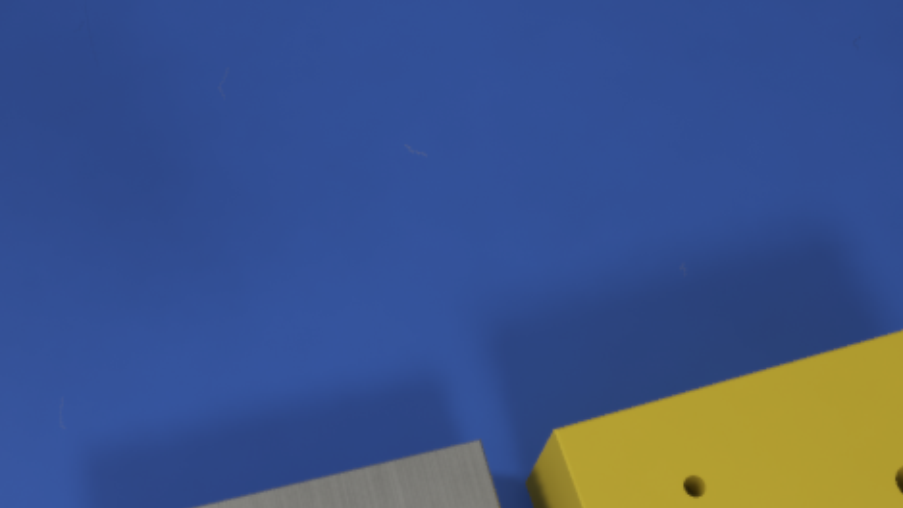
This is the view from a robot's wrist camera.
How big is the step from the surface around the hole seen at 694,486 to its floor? approximately 9 millimeters
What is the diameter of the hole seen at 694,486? approximately 5 millimeters
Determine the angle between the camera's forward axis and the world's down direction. approximately 27 deg
